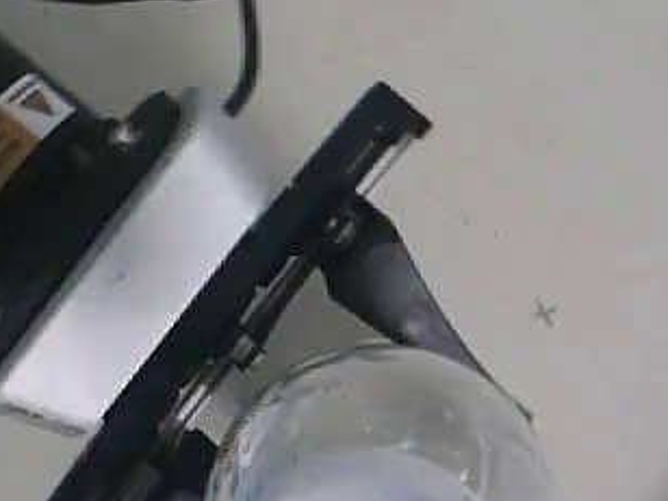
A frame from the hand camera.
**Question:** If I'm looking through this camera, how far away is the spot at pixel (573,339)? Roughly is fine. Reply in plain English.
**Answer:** From where the picture was taken, the spot at pixel (573,339) is about 36 centimeters away.

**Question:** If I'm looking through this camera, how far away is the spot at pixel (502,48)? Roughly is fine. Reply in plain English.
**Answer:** The spot at pixel (502,48) sits 37 centimeters from the camera.

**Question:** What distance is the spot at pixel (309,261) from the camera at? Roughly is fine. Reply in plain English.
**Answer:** In camera coordinates, the spot at pixel (309,261) has a depth of 28 centimeters.

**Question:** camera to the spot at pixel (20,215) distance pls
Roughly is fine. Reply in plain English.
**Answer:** Seen from the camera, the spot at pixel (20,215) lies at a depth of 26 centimeters.

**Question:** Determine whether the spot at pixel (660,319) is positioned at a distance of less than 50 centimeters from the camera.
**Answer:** Yes.

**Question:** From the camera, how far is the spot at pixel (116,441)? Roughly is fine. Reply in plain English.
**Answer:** The spot at pixel (116,441) sits 28 centimeters from the camera.

